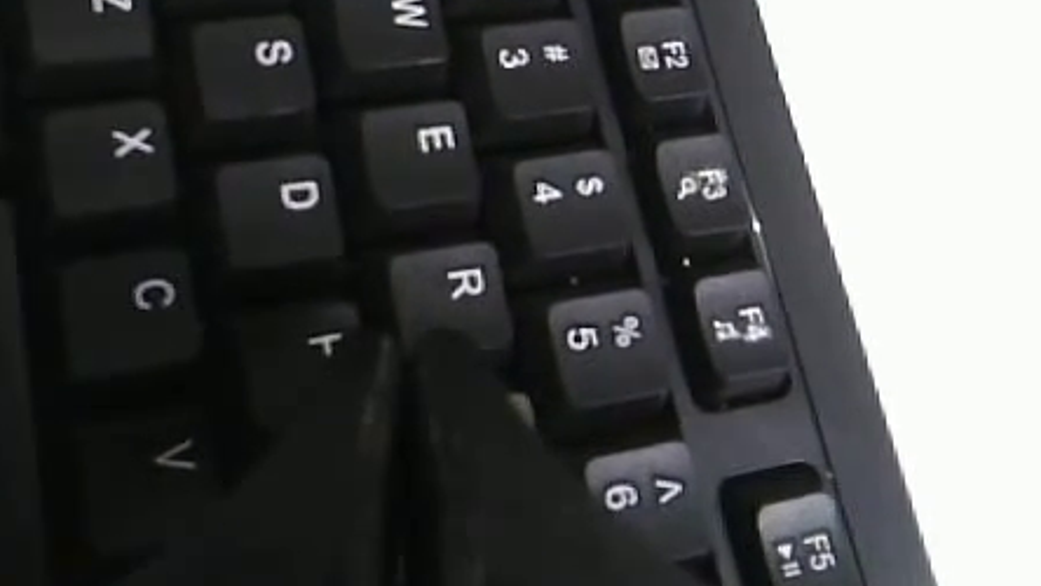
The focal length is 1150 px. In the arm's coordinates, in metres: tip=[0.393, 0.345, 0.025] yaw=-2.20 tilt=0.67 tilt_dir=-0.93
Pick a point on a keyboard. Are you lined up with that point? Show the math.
Keyboard: at (160, 17)
Going straight down, the gripper lands at: (367, 477)
Offset right in the image ≈ -0.028 m
Offset up in the image ≈ 0.057 m
Image right, in the arm's axes = (cos(yaw), sin(yaw)) = (cos(-2.20), sin(-2.20)) = (-0.589, -0.808)
Image up, in the arm's axes = (-sin(yaw), cos(yaw)) = (0.808, -0.589)
Move = offset right × image right + offset up × image up = -0.028 × (-0.589, -0.808) + 0.057 × (0.808, -0.589) = (0.063, -0.011) m
Target = tip + move = (0.393, 0.345) + (0.063, -0.011) = (0.456, 0.334) m
Length of the move = √(0.063² + (-0.011)²) = 0.064 m
Lined up (within 0.02 m)? 0.064 ≥ 0.02, so no
